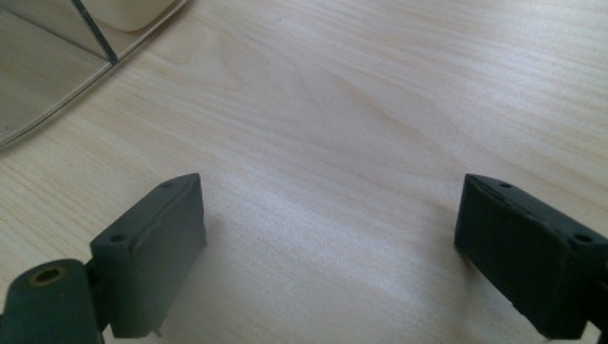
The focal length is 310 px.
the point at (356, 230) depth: 11.1 cm.
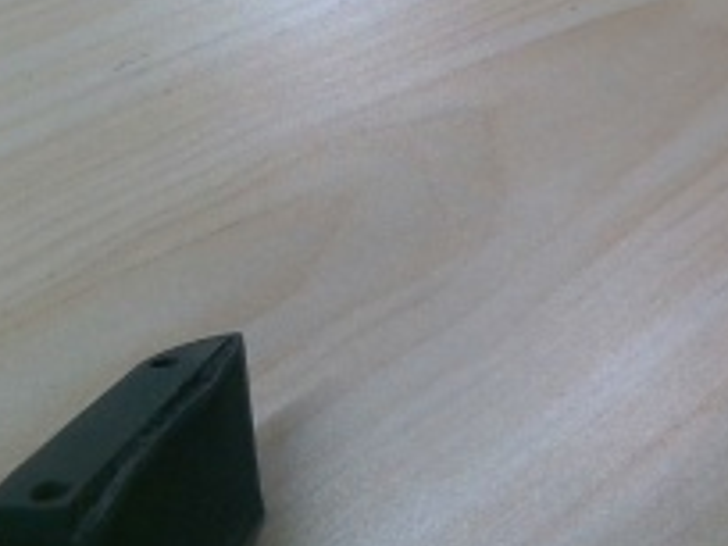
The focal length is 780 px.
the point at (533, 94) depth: 13.5 cm.
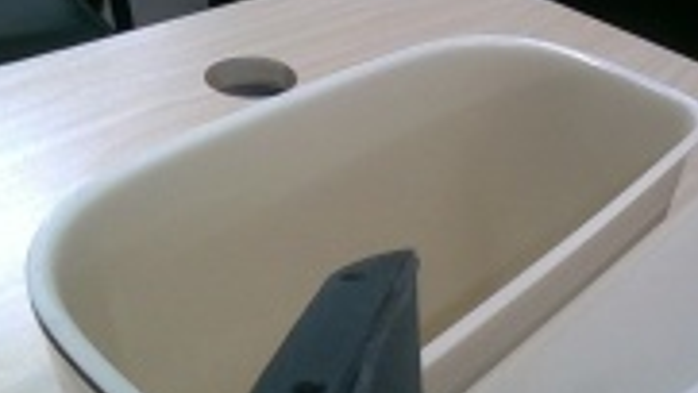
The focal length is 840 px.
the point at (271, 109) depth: 19.5 cm.
